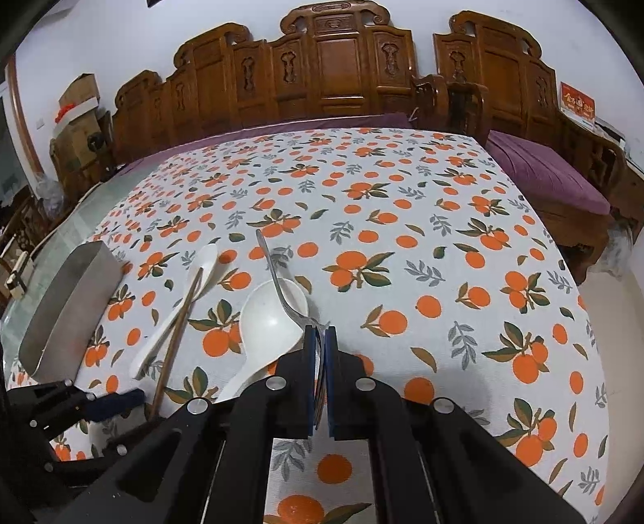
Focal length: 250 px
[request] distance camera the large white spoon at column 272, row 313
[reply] 18.1 cm from the camera.
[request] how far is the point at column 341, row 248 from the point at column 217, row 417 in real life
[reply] That's roughly 19.5 cm.
